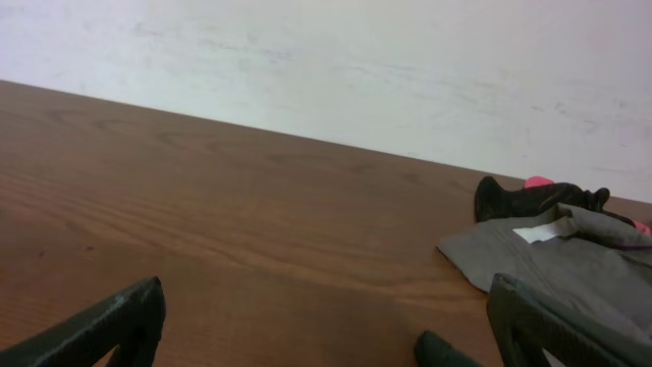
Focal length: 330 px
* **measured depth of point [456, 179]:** 0.563 m
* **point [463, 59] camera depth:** 0.519 m
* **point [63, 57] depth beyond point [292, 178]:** 0.121 m
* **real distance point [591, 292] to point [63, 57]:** 0.871 m
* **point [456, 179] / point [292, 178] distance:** 0.283 m
